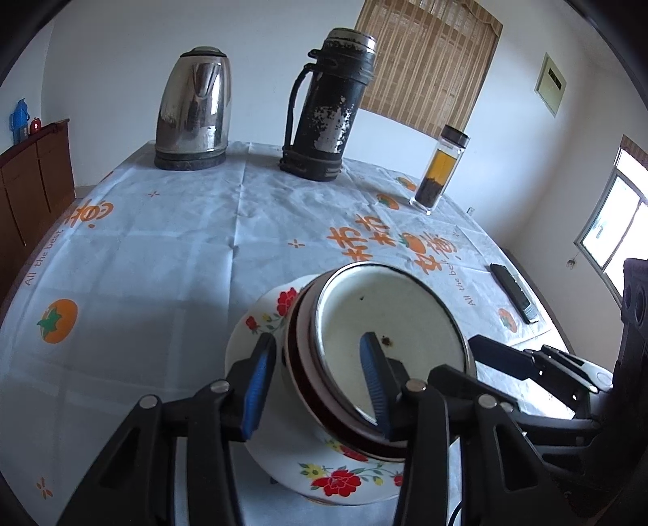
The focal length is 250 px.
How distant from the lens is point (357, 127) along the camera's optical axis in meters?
1.578

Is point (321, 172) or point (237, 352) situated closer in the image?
point (237, 352)

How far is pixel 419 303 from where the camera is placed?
16.5 centimetres

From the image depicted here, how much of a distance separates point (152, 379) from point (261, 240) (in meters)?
0.201

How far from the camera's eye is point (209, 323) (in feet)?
0.652

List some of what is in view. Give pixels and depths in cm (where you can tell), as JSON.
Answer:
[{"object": "red-banded bowl", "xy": [302, 376], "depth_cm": 10.0}, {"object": "steel kettle", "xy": [195, 109], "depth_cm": 33.4}, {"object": "black thermos", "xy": [328, 101], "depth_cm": 37.1}, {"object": "white enamel bowl", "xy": [385, 324], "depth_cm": 17.2}, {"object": "glass tea bottle", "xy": [440, 170]}]

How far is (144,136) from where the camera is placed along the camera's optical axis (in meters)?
1.266

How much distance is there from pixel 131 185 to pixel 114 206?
0.071 m

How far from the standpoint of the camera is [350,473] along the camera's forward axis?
111mm

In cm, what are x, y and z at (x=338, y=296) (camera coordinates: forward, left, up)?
(14.7, -1.3, -1.2)

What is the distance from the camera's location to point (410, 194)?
0.604 metres

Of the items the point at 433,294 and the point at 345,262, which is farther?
the point at 345,262

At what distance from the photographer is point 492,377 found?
0.766ft

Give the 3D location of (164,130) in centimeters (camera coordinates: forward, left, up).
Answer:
(34.1, 28.8, 27.8)

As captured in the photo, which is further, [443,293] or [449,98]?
[449,98]

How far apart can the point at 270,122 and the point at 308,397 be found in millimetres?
1761

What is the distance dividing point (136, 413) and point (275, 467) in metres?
0.080

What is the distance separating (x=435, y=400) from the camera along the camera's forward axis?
6.8 centimetres
